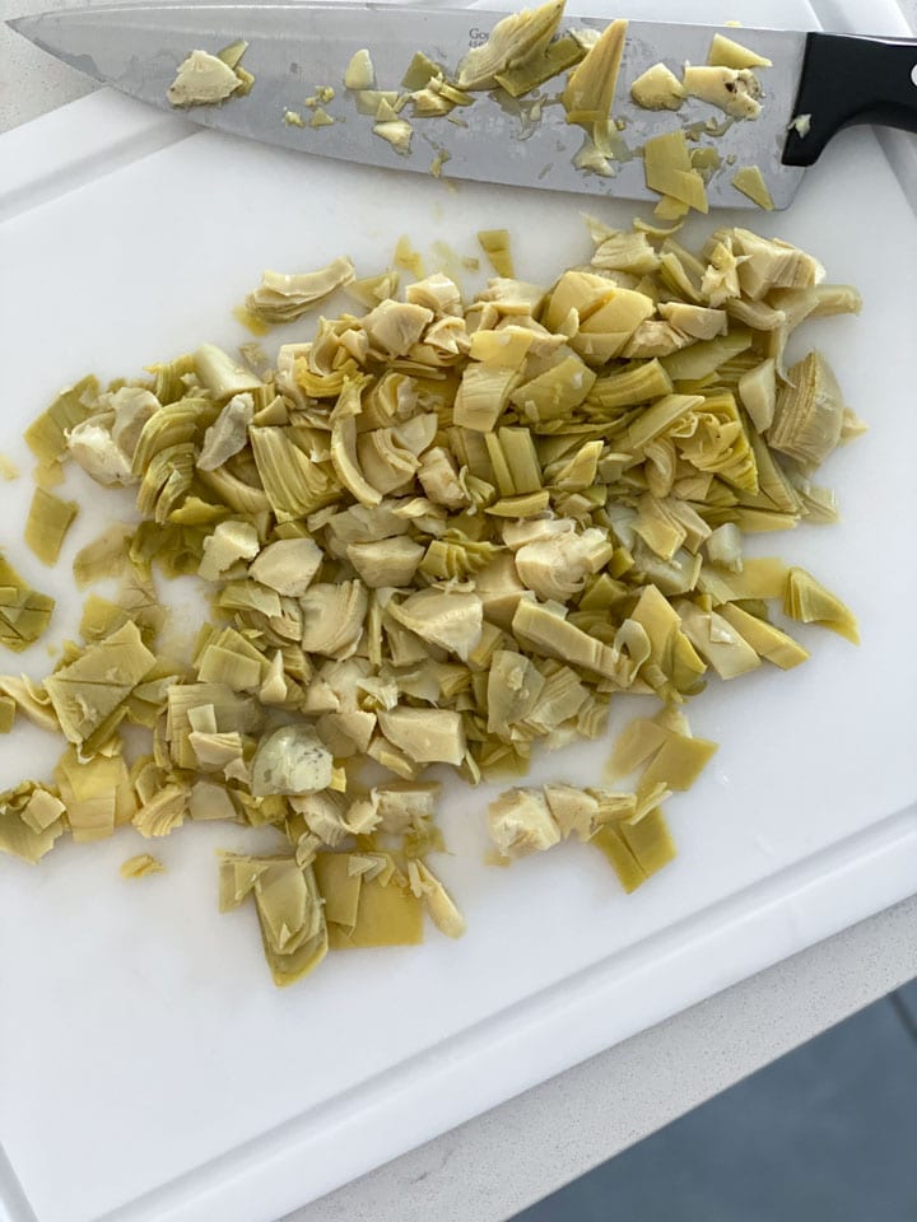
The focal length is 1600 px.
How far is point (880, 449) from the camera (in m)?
0.418
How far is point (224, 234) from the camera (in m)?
0.409
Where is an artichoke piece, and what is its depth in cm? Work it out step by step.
Position in the image: (98, 686)
Opposite edges: (64, 735), (138, 629)
Size in pixels = sqrt((138 - 64)**2 + (735 - 629)**2) = 129 px
Real size ~ 3.2 cm
Distance from the camera = focal length * real size / size in pixels = 1600 * 3.2 / 129 = 39.7 cm
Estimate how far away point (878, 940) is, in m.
0.420
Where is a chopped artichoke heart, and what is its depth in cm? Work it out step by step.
Position in the image: (725, 89)
Opposite edges: (683, 74), (759, 102)
Size in pixels = sqrt((759 - 683)**2 + (102 - 74)**2) = 81 px
Real size ~ 2.0 cm
Distance from the camera = focal length * real size / size in pixels = 1600 * 2.0 / 81 = 39.5 cm
